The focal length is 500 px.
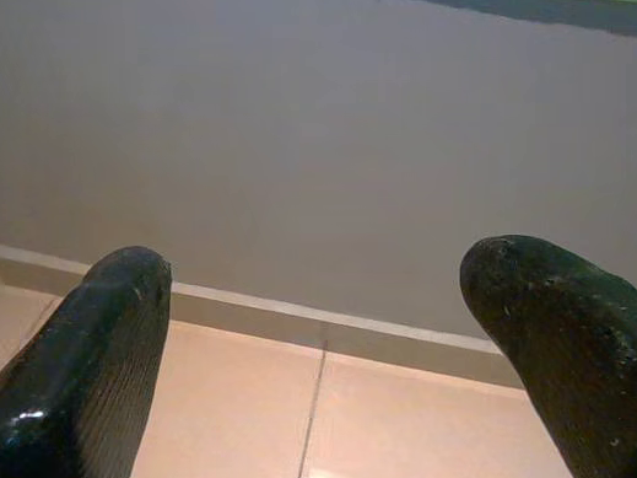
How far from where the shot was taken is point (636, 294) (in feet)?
0.240

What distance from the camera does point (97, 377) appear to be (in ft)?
0.204

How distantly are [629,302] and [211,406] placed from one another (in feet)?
2.682

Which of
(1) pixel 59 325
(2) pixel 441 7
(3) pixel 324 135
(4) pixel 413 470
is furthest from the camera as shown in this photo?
(4) pixel 413 470

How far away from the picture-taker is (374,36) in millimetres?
486

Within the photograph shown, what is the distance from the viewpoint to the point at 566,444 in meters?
0.079

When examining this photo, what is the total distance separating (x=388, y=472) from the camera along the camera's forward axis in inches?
30.27

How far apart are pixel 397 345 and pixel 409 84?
18.81 inches

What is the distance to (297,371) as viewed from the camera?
0.861 m

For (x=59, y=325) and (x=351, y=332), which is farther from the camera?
(x=351, y=332)

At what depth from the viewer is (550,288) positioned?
3.08 inches

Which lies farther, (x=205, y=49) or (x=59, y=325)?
(x=205, y=49)

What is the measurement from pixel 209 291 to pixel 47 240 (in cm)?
30.4

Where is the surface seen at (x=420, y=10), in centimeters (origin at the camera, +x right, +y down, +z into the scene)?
(9.4, -21.2, 46.0)

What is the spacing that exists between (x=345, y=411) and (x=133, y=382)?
79.6cm

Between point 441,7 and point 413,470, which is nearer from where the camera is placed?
point 441,7

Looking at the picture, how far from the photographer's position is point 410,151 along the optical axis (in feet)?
1.894

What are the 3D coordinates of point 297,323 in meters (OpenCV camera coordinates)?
(-0.037, 0.149, 0.856)

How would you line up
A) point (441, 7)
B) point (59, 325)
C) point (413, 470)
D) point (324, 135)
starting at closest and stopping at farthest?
point (59, 325), point (441, 7), point (324, 135), point (413, 470)

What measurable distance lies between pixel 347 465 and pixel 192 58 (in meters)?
0.630

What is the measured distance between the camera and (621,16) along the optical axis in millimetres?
433

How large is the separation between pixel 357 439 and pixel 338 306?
0.214 metres

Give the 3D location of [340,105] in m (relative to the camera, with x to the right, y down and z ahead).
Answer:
(0.024, -0.149, 0.551)
